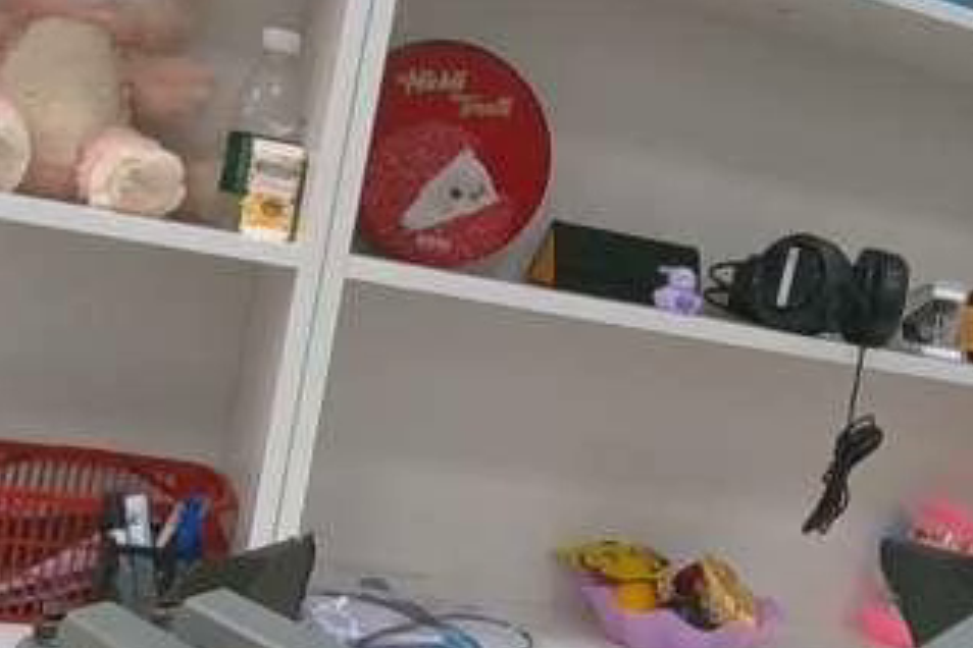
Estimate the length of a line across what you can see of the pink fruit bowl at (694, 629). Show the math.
Physical size: about 17.3 cm
Edge pixels: (598, 621), (768, 636)
Apparent size = sqrt((768 - 598)^2 + (636 - 621)^2) = 171 px
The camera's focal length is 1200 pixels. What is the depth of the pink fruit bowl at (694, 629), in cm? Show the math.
Distance from the camera = focal length * physical size / apparent size = 1200 * 17.3 / 171 = 121.4 cm
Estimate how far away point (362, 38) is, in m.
0.961
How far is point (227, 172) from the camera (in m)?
1.038
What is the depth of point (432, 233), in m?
1.161
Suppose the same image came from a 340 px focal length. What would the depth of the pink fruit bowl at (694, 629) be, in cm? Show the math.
Distance from the camera = focal length * physical size / apparent size = 340 * 17.3 / 171 = 34.4 cm
